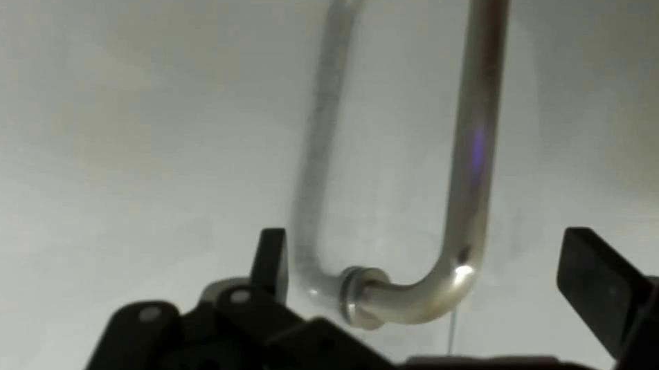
Compute the depth of pixel (347,28) in camera coordinates. (Unit: mm) A rough figure will do. Digits only.

325

In the actual world, pixel (332,5) is how far from pixel (233,292), in mm? A rough figure will do. Digits only.

246

what is distance of pixel (332,5) to the camera
(Unit: mm) A rough figure will do. Digits only.

318

How far into the scene is pixel (152,333), counting from the camera, in mm? A rough figure will do. Digits only.

100

